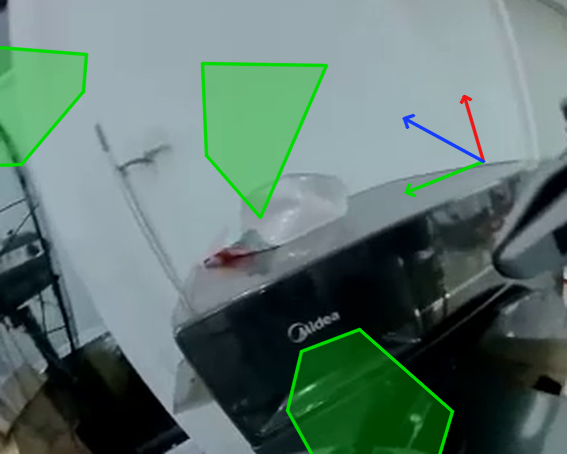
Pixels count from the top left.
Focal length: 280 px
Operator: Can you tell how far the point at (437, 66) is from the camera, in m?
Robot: 1.195
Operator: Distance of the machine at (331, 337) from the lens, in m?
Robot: 0.230
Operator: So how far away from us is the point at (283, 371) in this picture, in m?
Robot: 0.222
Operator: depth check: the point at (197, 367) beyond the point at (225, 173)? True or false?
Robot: false
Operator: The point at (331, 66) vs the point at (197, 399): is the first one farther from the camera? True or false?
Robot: true
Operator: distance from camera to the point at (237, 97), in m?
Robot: 0.980
